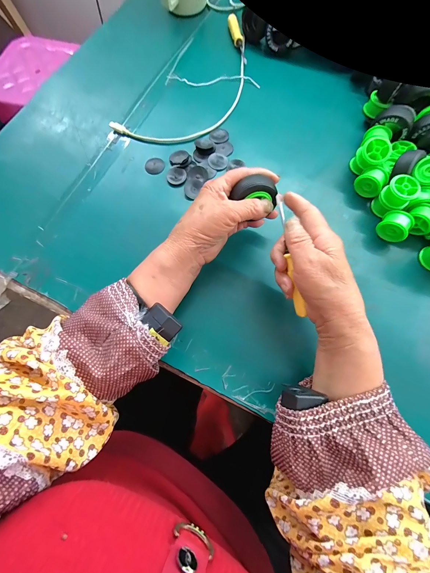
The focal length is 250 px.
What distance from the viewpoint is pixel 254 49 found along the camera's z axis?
435mm

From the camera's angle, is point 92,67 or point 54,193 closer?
point 54,193

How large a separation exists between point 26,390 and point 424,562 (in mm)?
301

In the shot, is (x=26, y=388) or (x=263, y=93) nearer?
(x=26, y=388)

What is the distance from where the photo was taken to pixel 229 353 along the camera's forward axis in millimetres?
281

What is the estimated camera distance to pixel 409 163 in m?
0.305

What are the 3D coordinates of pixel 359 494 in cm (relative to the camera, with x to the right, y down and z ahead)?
(9.6, 13.8, 16.6)

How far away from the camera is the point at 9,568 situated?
0.409 feet

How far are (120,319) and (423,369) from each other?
0.327m

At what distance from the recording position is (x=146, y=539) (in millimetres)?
164

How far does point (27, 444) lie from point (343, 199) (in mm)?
419

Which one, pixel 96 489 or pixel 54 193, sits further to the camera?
pixel 54 193

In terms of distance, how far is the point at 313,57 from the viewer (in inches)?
16.96

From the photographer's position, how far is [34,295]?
0.299m

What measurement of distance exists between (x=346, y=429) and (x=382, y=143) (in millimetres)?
331

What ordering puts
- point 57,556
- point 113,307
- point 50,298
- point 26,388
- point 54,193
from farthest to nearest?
point 54,193
point 50,298
point 113,307
point 26,388
point 57,556

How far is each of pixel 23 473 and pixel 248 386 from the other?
7.66 inches

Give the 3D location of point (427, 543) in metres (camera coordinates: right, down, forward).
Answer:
(0.148, 0.179, 0.174)

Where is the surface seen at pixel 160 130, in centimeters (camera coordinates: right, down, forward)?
(-8.4, -24.2, 39.4)

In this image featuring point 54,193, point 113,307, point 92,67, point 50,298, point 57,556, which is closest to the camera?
point 57,556

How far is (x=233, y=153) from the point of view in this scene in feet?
1.198

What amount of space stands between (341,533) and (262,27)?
2.170 feet

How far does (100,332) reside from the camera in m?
0.216
